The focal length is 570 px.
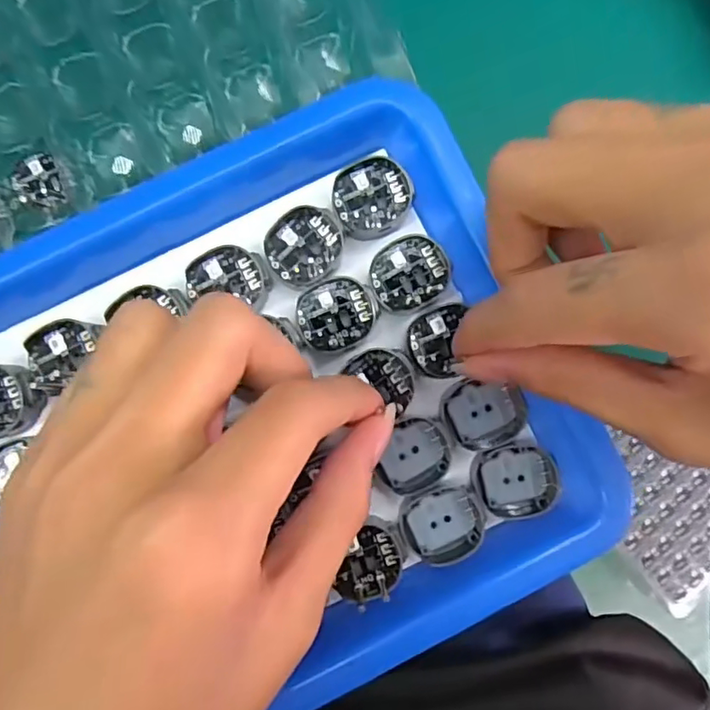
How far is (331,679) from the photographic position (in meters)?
0.185

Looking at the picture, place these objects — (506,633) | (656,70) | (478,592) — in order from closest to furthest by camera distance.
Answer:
(478,592), (656,70), (506,633)

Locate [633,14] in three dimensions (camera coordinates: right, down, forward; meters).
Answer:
(0.128, -0.156, 0.264)

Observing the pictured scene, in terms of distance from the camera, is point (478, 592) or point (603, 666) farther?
point (603, 666)

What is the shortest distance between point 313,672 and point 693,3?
0.307 metres

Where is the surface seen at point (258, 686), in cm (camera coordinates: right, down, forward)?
(-2.3, 7.8, 13.5)

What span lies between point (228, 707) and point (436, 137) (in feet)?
0.573

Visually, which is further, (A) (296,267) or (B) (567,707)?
(B) (567,707)

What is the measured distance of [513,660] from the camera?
0.952 ft

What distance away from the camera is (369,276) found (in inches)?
8.04

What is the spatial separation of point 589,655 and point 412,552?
0.550 feet

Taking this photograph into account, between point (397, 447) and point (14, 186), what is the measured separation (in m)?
0.184

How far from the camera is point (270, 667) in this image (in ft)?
0.453

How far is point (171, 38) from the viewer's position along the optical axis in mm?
232

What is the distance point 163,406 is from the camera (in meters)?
0.123

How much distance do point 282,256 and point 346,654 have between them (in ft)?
0.448

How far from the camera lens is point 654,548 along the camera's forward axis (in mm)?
761

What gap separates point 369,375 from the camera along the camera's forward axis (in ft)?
0.648

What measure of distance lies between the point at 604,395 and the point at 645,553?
28.91 inches

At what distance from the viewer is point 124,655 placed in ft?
0.354

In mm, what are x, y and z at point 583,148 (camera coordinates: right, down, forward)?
(53, -48, 132)

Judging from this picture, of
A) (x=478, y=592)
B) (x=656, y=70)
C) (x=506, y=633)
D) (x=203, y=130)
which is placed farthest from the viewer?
(x=506, y=633)
